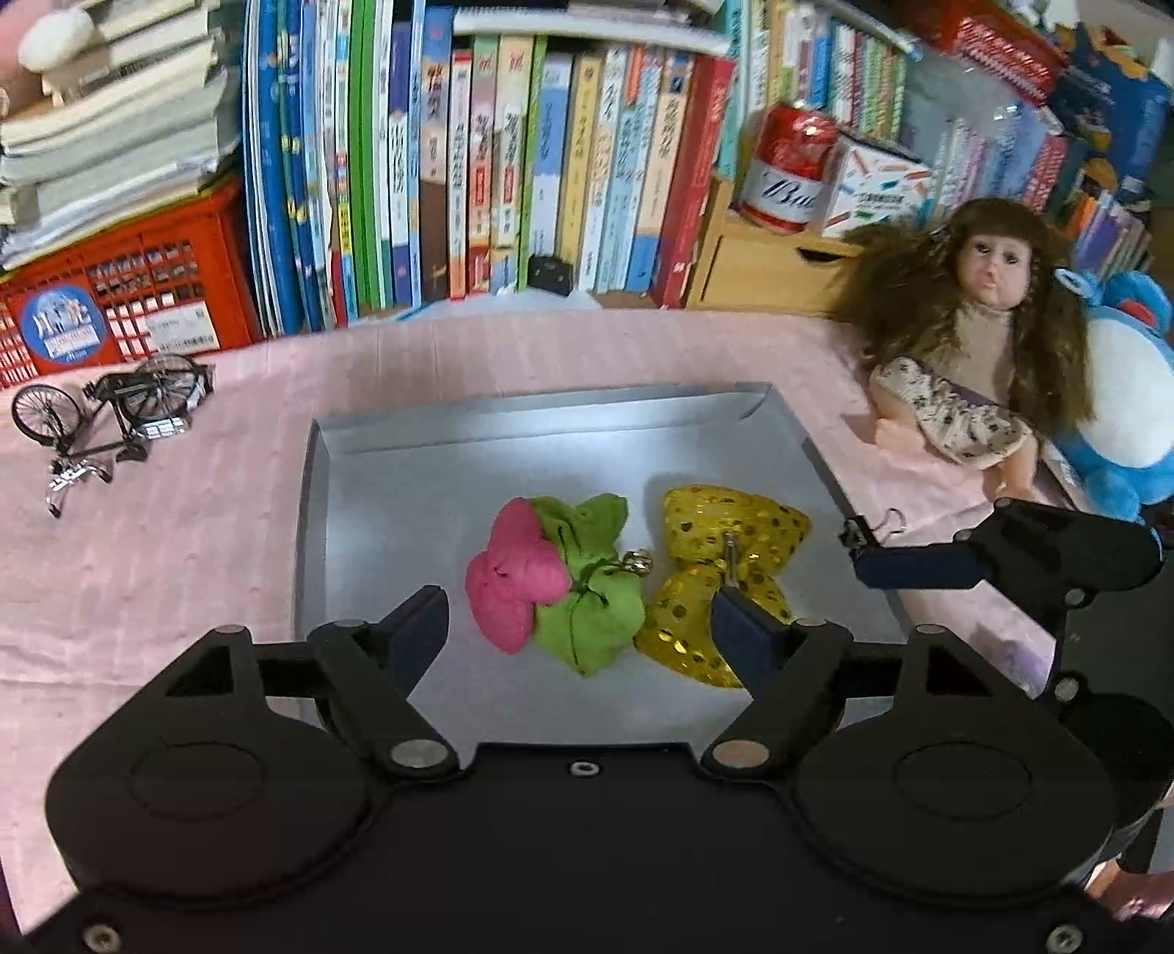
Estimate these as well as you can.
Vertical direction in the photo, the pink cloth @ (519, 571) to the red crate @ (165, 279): up.
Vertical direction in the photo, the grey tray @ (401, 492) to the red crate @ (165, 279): up.
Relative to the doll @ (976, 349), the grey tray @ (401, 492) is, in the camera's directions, 43 centimeters to the left, 11 centimeters down and 7 centimeters back.
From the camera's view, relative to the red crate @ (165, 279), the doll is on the right.
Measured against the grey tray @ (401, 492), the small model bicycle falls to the left in the image.
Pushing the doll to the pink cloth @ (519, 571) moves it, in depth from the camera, closer
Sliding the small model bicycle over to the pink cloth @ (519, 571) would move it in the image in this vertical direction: down.
